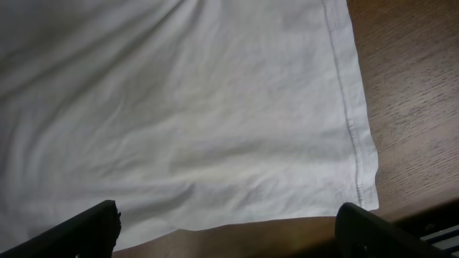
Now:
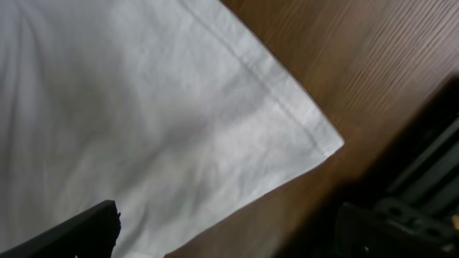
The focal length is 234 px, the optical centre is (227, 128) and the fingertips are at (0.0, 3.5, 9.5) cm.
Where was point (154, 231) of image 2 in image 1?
[192, 208]
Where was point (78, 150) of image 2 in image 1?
[165, 113]
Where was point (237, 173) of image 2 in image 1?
[290, 193]
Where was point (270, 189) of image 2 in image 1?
[307, 216]
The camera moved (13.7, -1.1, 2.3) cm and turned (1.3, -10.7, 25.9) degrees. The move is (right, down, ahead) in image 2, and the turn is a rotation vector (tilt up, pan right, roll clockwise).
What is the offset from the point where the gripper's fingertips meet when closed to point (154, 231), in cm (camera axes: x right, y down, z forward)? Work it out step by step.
In image 1: (192, 208)
Lens distortion: small
With the camera's turn undone = (192, 208) rotated by (-1.3, 10.7, -25.9) degrees = (274, 212)
Shift in x = 274 - 154 = 120 px
Pixels from centre = 274 - 227 = 47 px
Depth = (focal length * move right - pixels from centre * move ahead) / shift = (234 * 13.7 - 47 * 2.3) / 120 = (3205.8 - 108.1) / 120 = 3097.7 / 120 = 25.8 cm
Right of the camera: about -8.1 cm
Down from the camera: about 11.5 cm
Offset = (right, down, depth) - fingertips = (-8.1, 11.5, 25.8) - (0.0, 3.5, 9.5) = (-8.1, 8.0, 16.3) cm
Between the fingers? no
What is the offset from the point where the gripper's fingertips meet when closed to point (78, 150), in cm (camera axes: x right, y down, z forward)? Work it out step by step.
In image 1: (165, 113)
Lens distortion: small
With the camera's turn undone = (165, 113) rotated by (-1.3, 10.7, -25.9) degrees = (210, 137)
Shift in x = 210 - 78 = 132 px
Pixels from centre = 210 - 227 = -17 px
Depth = (focal length * move right - pixels from centre * move ahead) / shift = (234 * 13.7 - (-17) * 2.3) / 132 = (3205.8 - (-39.1)) / 132 = 3244.9 / 132 = 24.6 cm
Right of the camera: about -15.9 cm
Down from the camera: about 2.3 cm
Offset = (right, down, depth) - fingertips = (-15.9, 2.3, 24.6) - (0.0, 3.5, 9.5) = (-15.9, -1.2, 15.1) cm
Between the fingers? no
